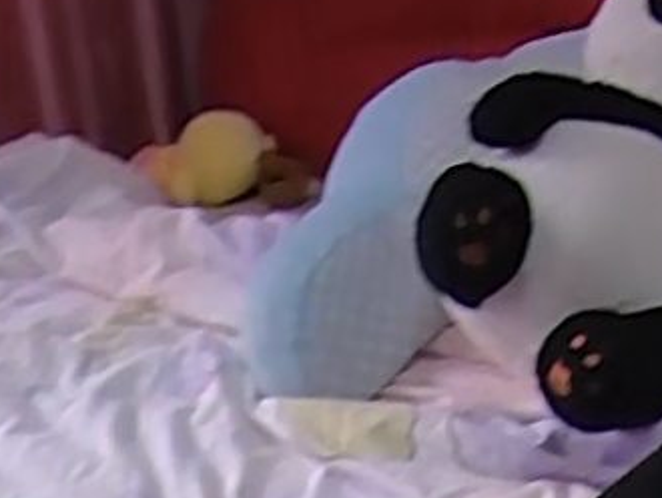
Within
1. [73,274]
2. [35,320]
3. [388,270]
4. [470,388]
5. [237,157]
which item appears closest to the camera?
[470,388]

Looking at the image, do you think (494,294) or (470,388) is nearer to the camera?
(494,294)

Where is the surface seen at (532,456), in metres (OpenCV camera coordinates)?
(0.142, 0.147, 0.792)

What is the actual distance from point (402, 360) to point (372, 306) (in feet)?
0.170

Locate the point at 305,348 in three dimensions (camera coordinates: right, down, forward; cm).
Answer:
(-1.9, 7.8, 90.2)

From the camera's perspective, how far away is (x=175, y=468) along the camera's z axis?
869 mm

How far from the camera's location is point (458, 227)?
72.2 cm

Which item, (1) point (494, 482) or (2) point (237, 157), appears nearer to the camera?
(1) point (494, 482)

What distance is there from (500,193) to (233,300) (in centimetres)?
41.4

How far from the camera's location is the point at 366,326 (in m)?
0.921

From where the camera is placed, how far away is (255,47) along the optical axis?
1443 millimetres

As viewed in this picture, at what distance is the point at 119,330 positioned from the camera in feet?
3.530

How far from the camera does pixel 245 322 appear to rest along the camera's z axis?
40.94 inches

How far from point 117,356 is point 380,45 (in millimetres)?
707

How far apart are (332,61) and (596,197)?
0.804m

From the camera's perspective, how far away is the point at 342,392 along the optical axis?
36.03 inches

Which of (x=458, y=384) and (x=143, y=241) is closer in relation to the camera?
(x=458, y=384)

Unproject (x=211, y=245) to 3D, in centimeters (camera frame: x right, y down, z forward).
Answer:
(-11.9, -0.3, 115.1)

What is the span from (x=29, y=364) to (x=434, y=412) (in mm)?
373

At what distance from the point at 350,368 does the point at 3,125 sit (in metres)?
1.034

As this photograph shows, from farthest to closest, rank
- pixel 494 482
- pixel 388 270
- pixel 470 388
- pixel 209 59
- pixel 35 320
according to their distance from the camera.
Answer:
pixel 209 59 > pixel 35 320 > pixel 388 270 > pixel 470 388 > pixel 494 482

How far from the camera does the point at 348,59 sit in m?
1.575

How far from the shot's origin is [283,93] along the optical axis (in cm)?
157.4
